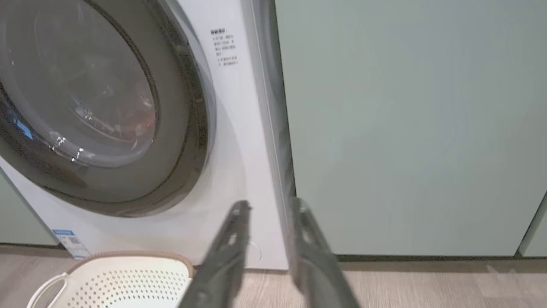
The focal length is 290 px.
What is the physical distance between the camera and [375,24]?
357 mm

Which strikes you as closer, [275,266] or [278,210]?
[278,210]

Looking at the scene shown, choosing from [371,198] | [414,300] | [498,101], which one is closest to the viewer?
[498,101]

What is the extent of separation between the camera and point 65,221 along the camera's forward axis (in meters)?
0.67

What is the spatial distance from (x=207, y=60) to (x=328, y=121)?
19.3 cm

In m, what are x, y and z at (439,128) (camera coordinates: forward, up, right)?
(0.421, 0.036, 0.239)

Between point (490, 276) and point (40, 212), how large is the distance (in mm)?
1035

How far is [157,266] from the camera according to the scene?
0.59m

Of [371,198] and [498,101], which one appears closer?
[498,101]

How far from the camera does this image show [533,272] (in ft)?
1.97

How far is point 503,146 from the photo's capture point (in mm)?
426

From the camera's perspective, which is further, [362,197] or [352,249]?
[352,249]

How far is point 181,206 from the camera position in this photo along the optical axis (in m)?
0.57

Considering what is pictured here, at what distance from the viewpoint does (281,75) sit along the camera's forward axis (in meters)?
0.43

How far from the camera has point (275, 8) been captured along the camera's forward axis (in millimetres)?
375

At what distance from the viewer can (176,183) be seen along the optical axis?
0.49 m

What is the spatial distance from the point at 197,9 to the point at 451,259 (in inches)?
27.44

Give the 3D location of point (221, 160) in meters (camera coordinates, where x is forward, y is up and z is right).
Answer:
(0.494, -0.012, -0.089)

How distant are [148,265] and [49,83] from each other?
0.40 m

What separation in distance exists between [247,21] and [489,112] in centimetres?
35.0

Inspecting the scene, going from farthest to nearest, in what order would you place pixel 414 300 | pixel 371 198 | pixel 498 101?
pixel 414 300 → pixel 371 198 → pixel 498 101

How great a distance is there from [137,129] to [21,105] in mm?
222

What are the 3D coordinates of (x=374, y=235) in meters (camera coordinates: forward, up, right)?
(0.556, -0.157, 0.194)
